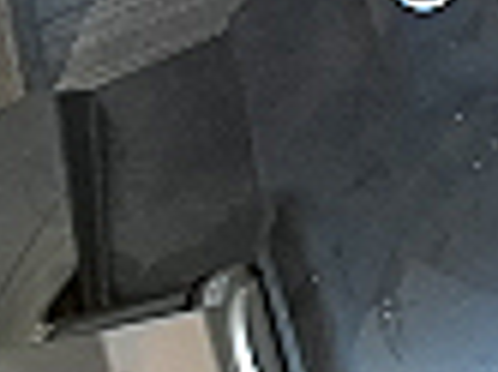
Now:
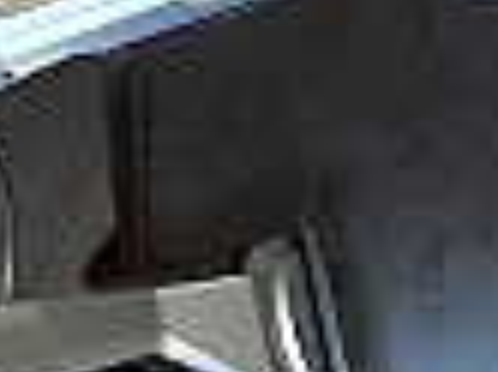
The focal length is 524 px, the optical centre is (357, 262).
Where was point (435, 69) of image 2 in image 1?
[381, 93]
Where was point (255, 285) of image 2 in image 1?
[207, 319]
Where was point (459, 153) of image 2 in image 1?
[409, 173]
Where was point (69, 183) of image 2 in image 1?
[29, 222]
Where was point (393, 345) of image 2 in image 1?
[355, 366]
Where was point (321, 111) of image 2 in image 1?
[274, 139]
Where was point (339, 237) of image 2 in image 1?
[297, 262]
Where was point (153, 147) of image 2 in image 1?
[113, 182]
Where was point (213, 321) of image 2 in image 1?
[165, 355]
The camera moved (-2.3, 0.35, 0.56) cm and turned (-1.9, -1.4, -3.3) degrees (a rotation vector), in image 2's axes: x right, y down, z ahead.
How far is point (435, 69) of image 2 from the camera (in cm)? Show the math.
Same point in image 1: (381, 93)
Lens distortion: small
Corrected for the turn = (381, 93) rotated by (1.9, 1.4, 3.3) degrees = (405, 75)
Shift in x = 405 - 435 = -30 px
Pixels from centre = 405 - 357 = 48 px
Depth = (focal length * move right - pixels from centre * move ahead) / shift = (524 * (-2.3) - 48 * 0.56) / (-30) = (-1205.2 - 26.88) / (-30) = -1232.08 / (-30) = 41.1 cm
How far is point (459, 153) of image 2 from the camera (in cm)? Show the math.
Same point in image 1: (409, 173)
Lens distortion: small
Corrected for the turn = (409, 173) rotated by (1.9, 1.4, 3.3) degrees = (428, 158)
Shift in x = 428 - 459 = -31 px
Pixels from centre = 428 - 357 = 71 px
Depth = (focal length * move right - pixels from centre * move ahead) / shift = (524 * (-2.3) - 71 * 0.56) / (-31) = (-1205.2 - 39.76) / (-31) = -1244.96 / (-31) = 40.2 cm
